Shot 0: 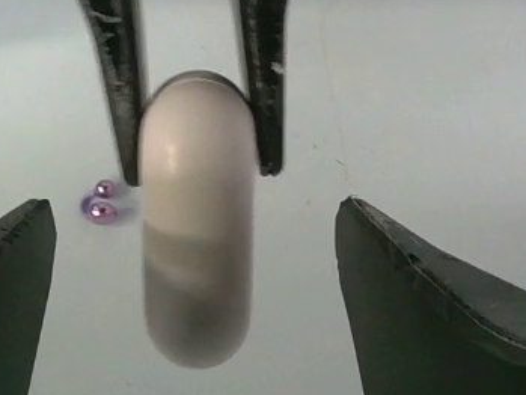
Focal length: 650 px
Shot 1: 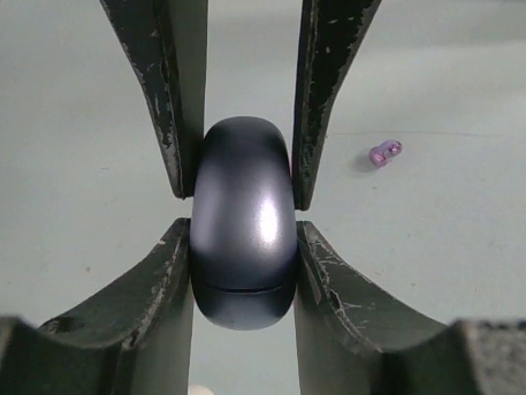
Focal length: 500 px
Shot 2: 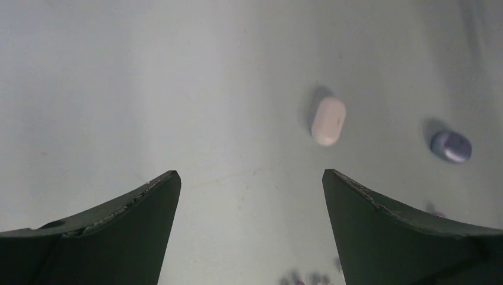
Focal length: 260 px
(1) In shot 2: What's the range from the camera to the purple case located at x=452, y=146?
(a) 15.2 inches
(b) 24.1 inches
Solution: (a)
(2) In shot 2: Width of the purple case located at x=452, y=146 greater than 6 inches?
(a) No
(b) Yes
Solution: (a)
